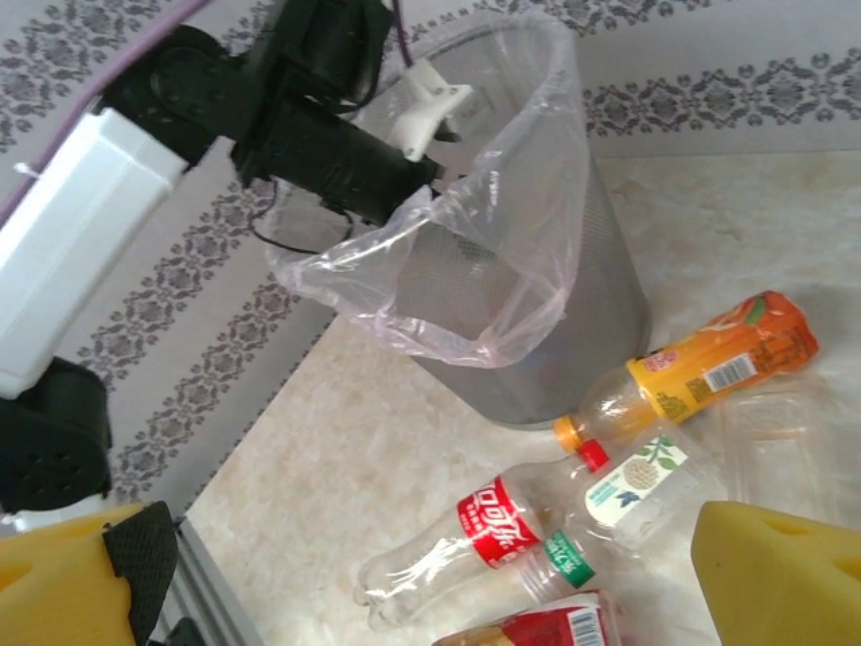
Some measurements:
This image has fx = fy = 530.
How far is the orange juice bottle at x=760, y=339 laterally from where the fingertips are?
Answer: 9.5in to the right
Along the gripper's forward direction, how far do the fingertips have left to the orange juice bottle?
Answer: Roughly 10.7in
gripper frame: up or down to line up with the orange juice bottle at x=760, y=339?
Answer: Down
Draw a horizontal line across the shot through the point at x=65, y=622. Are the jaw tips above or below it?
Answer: Above
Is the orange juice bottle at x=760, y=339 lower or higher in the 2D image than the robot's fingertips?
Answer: Higher
